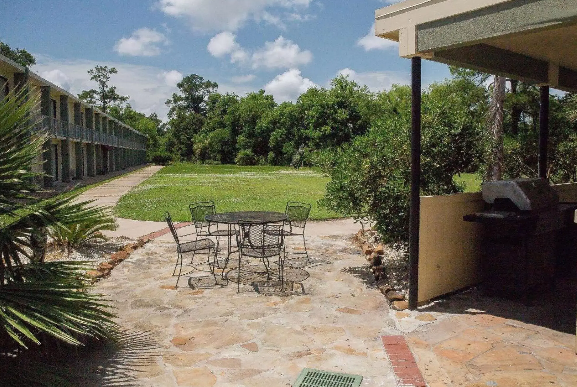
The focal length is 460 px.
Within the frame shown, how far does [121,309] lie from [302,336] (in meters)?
2.24

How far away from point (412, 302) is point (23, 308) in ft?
12.6

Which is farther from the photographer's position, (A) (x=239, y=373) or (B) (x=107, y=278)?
(B) (x=107, y=278)

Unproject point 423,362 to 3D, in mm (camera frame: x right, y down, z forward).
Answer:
(1143, 1433, 3877)

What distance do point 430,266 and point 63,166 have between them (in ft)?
93.7

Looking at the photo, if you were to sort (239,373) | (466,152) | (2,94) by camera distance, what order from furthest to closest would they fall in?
(2,94), (466,152), (239,373)

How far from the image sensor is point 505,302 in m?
5.44

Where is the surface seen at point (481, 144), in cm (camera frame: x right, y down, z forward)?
(257, -65, 607)

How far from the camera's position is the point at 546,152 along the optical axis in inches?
281

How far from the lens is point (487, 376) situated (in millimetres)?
3581

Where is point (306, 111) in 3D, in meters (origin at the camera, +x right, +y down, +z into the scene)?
(2.26, -10.11, 56.49)

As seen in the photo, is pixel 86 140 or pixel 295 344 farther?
pixel 86 140

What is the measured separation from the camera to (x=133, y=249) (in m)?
8.68

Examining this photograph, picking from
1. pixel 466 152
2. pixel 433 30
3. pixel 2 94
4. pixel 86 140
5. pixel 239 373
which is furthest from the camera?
pixel 86 140

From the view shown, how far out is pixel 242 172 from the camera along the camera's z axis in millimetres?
43474

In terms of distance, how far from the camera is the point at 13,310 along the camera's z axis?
2822mm

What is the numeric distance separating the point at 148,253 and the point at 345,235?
14.0ft

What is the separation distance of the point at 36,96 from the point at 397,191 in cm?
402

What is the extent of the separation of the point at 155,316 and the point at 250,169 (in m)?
42.9

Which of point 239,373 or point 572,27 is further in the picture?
point 572,27

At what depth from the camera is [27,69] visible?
2176cm

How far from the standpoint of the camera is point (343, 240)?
971cm

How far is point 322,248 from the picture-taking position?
8903 millimetres
